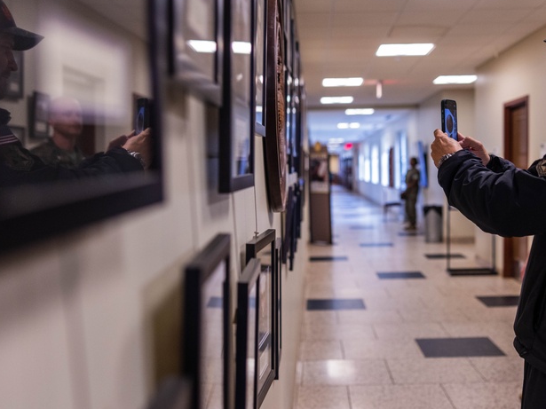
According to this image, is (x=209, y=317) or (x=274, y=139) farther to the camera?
(x=274, y=139)

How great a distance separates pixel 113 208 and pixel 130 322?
0.14 metres

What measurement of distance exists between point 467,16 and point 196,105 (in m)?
5.51

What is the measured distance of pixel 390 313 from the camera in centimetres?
543

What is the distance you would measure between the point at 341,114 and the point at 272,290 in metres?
14.9

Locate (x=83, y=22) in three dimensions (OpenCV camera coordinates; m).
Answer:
(-0.16, -0.15, 0.55)

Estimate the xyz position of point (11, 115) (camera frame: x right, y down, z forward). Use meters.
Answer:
(-0.23, -0.08, 0.59)

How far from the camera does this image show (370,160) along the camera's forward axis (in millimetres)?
24921

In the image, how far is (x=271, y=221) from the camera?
5.82 ft

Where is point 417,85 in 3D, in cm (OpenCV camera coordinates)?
(243, -199, 1056)

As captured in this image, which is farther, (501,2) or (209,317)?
(501,2)

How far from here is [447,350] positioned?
432 cm

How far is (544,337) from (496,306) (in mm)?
4357

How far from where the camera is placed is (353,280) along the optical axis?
7.08 metres

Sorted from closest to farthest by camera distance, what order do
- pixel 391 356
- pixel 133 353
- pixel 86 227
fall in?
pixel 86 227 → pixel 133 353 → pixel 391 356

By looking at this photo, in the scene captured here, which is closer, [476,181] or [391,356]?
[476,181]

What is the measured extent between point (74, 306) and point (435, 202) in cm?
1171

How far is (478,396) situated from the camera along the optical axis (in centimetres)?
345

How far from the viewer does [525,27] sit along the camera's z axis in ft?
19.9

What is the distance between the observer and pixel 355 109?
14708 mm

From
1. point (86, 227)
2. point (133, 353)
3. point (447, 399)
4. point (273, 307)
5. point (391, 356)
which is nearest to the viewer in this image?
point (86, 227)

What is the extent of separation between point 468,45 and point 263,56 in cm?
635

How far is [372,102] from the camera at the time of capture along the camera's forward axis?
44.2 feet
